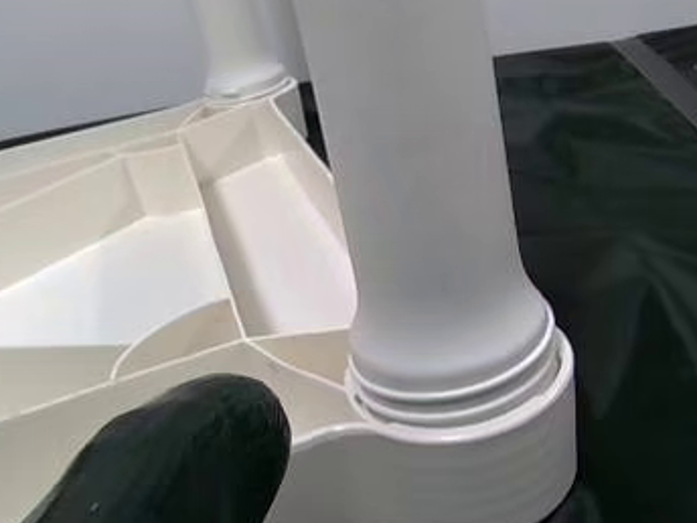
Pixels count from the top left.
If I'm looking through this camera, how far away is point 643,258, in cm?
=> around 29.0 cm
Point 148,453 is how far from the camera, in cm?
=> around 7.5 cm
Distance from point 643,258 to point 78,181, in cm?
=> around 24.5 cm
Determine the distance from point 252,442 to point 231,467. I need it in cm.
=> around 0.7 cm
Could you check if point 252,442 is closer to the camera than 5 cm?
=> no
